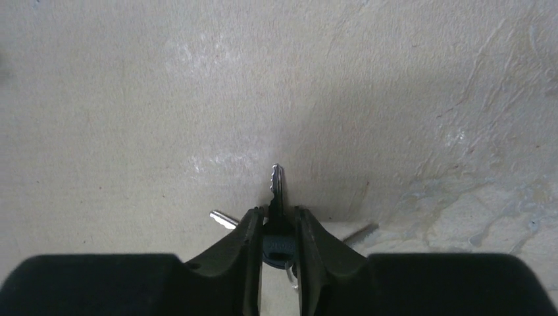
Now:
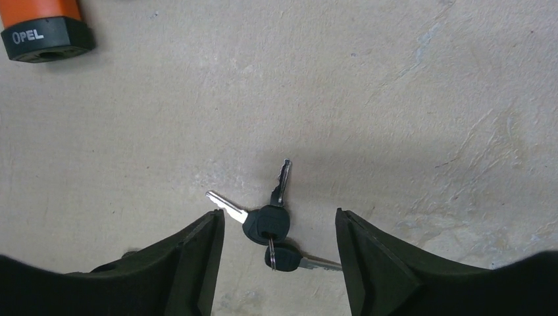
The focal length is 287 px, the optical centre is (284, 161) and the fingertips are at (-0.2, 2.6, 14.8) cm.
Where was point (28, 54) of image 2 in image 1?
out of view
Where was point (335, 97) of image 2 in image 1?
[286, 55]
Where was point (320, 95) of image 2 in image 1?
[266, 57]
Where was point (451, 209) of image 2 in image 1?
[467, 166]
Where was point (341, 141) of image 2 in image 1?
[308, 110]
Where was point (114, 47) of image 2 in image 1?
[9, 55]
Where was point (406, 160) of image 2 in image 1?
[396, 117]
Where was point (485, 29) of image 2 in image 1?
out of view
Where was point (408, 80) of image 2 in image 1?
[377, 7]
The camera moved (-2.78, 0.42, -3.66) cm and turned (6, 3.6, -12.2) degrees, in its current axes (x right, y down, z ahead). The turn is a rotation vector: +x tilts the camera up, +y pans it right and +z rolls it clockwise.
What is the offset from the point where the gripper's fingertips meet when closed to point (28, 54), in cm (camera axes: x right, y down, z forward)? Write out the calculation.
In image 1: out of view, so can't triangulate
Depth ≈ 16.2 cm
Right of the camera ≈ -14.6 cm
Down from the camera ≈ -6.1 cm
From the fingertips = (right, down, depth) − fingertips = (-14.6, -6.1, 16.2) − (-0.2, 2.6, 14.8) = (-14.4, -8.7, 1.4) cm
Between the fingers? no
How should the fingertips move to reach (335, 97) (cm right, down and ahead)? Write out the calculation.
In image 1: (286, 55)
Lens distortion: small
With the camera's turn undone = (286, 55) rotated by (-6, -3.6, 12.2) degrees = (287, 89)
Disparity in x = 287 − 335 = -48 px
Pixels from centre = 287 − 284 = 3 px
Depth = (focal length × move right − pixels from centre × move ahead) ÷ disparity = (287 × (-2.78) − 3 × (-3.66)) ÷ (-48) = (-797.86 − (-10.98)) ÷ (-48) = -786.88 ÷ (-48) = 16.4 cm
Right of the camera = (x − centre x) × depth ÷ focal length = (335 − 284) × 16.4 ÷ 287 = 2.9 cm
Down from the camera = (y − centre y) × depth ÷ focal length = (97 − 161) × 16.4 ÷ 287 = -3.7 cm
From the fingertips = (right, down, depth) − fingertips = (2.9, -3.7, 16.4) − (-0.2, 2.6, 14.8) = (3.1, -6.3, 1.6) cm
Between the fingers? no
